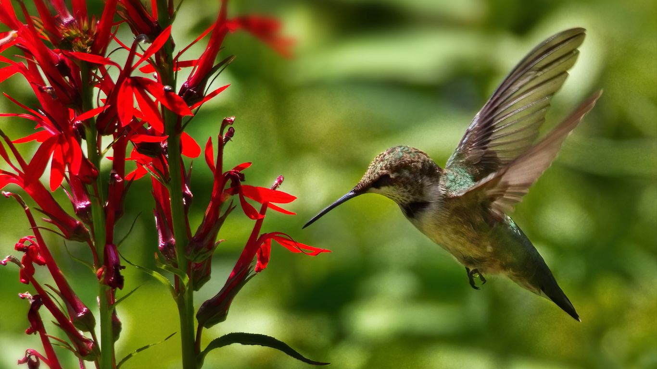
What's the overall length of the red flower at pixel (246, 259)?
43 millimeters
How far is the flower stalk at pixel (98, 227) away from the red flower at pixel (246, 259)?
43 millimeters
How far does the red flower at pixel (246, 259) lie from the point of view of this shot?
319 millimeters
